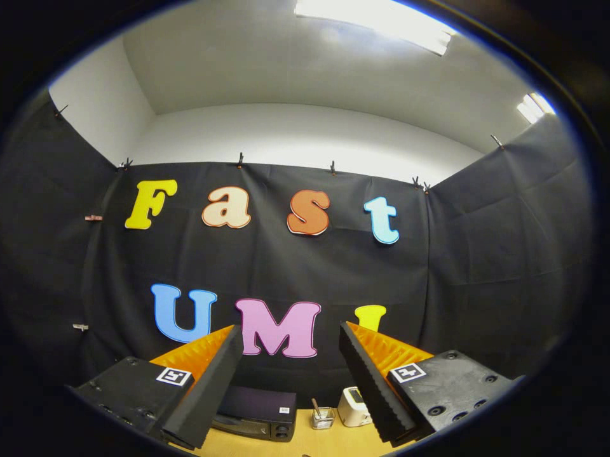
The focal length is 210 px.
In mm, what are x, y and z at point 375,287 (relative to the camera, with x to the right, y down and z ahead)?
(318, 298, 853)

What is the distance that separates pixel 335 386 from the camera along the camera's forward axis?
2.159ft

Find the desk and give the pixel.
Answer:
(261, 444)

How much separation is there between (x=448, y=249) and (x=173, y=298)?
130.3 centimetres

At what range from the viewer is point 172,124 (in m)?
1.700

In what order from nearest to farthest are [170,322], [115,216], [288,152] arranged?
[170,322]
[115,216]
[288,152]

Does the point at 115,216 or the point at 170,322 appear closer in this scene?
the point at 170,322

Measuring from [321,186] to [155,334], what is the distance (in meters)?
1.140

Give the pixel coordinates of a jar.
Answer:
(322, 417)

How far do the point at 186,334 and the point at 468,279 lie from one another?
128.4cm

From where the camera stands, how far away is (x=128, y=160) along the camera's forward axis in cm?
92.5

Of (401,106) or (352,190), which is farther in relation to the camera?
(401,106)

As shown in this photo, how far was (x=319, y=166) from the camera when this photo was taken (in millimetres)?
1121

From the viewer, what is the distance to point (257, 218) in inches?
35.24

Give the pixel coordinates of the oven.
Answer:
[256, 412]

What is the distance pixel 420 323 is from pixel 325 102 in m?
2.411

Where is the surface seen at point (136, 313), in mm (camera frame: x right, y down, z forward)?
(-762, 439, 633)

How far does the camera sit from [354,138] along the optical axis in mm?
1819

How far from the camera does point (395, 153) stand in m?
1.820

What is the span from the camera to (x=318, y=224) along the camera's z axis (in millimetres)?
927
